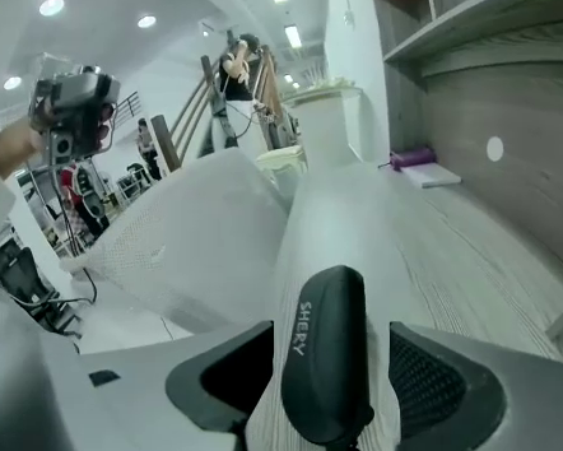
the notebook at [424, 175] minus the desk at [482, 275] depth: 24.3 centimetres
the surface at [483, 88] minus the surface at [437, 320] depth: 4.7 centimetres
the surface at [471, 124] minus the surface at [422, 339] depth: 19.6 centimetres
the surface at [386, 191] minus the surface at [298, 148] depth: -99.4 centimetres
